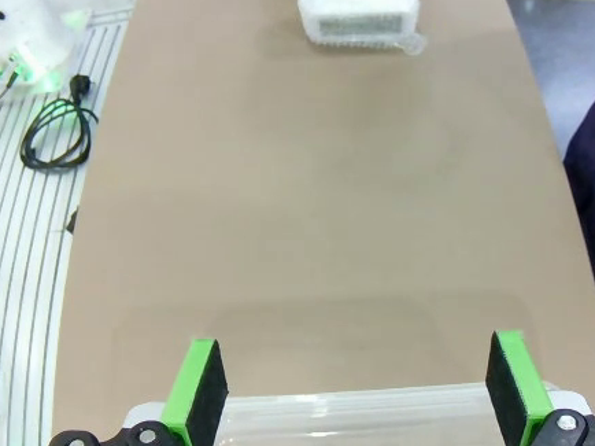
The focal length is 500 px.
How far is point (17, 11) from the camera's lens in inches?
29.91

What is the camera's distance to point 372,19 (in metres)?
0.598

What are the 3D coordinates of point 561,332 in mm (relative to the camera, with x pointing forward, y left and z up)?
(457, -269, -116)

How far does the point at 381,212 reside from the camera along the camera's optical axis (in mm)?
542

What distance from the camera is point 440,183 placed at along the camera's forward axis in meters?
0.550

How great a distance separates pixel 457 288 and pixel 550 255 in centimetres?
11.5

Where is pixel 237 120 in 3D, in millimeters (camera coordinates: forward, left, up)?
(619, 76, 129)

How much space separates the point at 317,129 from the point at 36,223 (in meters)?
0.492

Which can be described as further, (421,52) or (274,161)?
(421,52)

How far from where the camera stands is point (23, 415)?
2.006ft

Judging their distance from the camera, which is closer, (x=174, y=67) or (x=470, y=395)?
(x=470, y=395)

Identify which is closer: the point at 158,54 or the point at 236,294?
the point at 236,294

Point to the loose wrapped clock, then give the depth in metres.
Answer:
(358, 13), 0.588 metres

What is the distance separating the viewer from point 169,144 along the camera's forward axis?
24.22 inches

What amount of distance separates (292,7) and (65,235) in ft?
1.617

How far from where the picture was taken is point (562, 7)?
190.2 cm

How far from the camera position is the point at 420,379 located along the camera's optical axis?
459 millimetres

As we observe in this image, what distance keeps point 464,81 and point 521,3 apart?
1.722 metres
